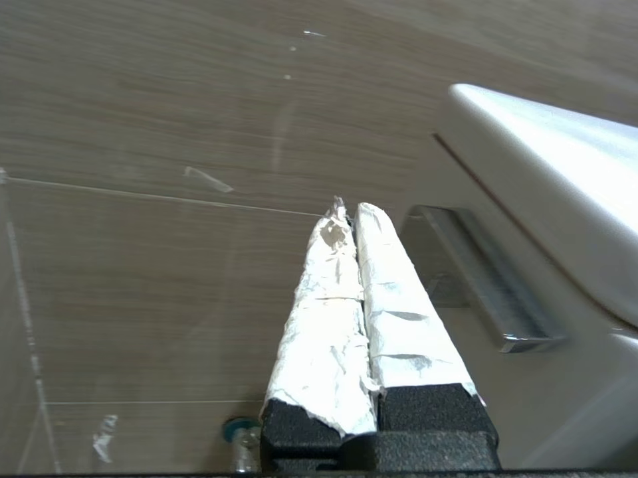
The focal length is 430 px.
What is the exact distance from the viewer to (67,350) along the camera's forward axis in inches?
17.95

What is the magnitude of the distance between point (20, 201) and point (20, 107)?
0.266 ft

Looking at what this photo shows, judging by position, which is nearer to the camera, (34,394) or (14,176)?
(14,176)

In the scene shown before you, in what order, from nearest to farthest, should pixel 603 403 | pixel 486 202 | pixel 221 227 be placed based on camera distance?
pixel 603 403 < pixel 486 202 < pixel 221 227

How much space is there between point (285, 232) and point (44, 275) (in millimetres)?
225

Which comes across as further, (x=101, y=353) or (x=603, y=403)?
(x=101, y=353)

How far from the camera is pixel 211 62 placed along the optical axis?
31.2cm

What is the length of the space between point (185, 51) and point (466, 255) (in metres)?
0.241

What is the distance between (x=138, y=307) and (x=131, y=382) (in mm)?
132

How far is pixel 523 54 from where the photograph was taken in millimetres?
365

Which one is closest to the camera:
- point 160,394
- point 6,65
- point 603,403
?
point 603,403

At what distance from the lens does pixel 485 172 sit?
0.210 m

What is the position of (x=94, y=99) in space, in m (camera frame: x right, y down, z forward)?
(-0.162, -0.100, 0.307)

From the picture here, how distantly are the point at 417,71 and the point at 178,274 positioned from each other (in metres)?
0.291

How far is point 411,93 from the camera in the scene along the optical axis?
36.4 cm

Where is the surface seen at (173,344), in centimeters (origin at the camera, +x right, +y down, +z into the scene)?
(-16.8, 12.3, 49.3)

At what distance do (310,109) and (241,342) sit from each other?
0.296m

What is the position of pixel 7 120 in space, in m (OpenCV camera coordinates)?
(-0.220, -0.084, 0.299)

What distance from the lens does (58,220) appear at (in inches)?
14.07

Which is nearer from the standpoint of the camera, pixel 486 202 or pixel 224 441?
pixel 486 202

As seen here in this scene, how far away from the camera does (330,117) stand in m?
0.362

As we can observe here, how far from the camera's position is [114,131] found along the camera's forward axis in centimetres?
32.4

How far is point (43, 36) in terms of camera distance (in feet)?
0.901
